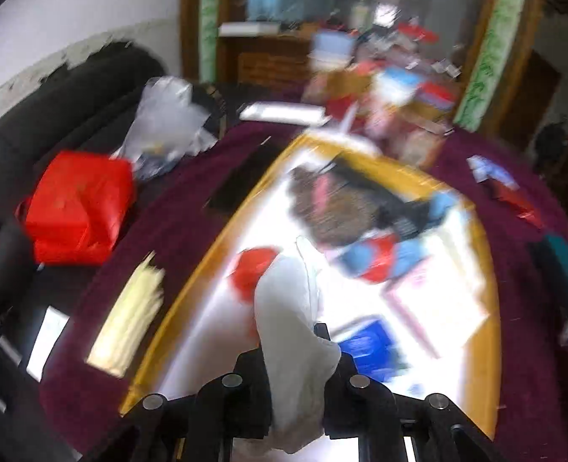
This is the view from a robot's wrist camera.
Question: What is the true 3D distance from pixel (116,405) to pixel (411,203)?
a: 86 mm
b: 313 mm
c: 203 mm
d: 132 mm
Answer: b: 313 mm

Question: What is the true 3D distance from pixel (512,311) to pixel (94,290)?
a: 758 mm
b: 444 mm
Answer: b: 444 mm

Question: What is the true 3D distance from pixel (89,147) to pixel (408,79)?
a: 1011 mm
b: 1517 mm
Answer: a: 1011 mm

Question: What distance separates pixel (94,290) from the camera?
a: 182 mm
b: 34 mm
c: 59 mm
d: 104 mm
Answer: a: 182 mm

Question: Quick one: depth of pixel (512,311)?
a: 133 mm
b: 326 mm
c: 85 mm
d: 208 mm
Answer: d: 208 mm

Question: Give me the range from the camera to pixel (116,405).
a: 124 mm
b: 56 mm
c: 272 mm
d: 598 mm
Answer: a: 124 mm

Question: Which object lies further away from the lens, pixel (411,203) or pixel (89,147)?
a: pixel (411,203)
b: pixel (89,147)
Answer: b: pixel (89,147)

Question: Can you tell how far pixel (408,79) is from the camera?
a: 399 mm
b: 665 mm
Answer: a: 399 mm

